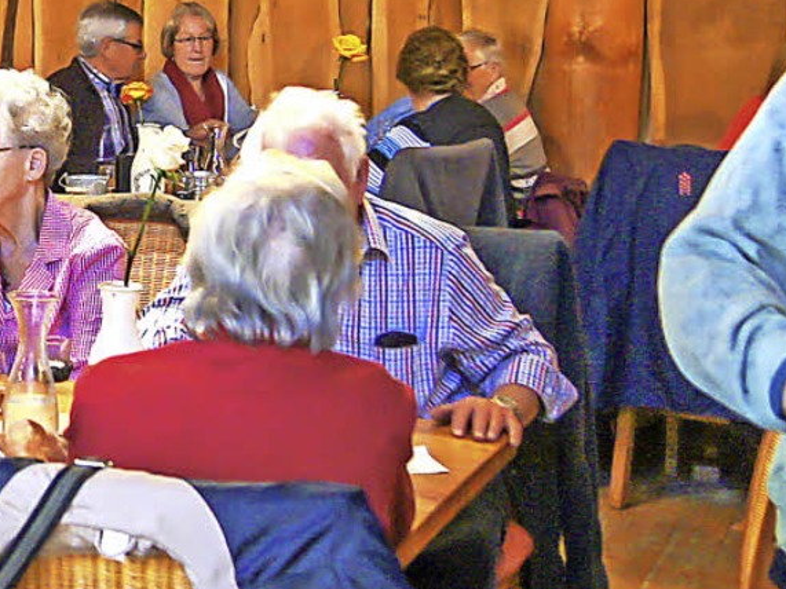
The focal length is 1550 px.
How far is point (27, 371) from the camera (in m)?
2.06
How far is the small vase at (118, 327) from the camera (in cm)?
239.3
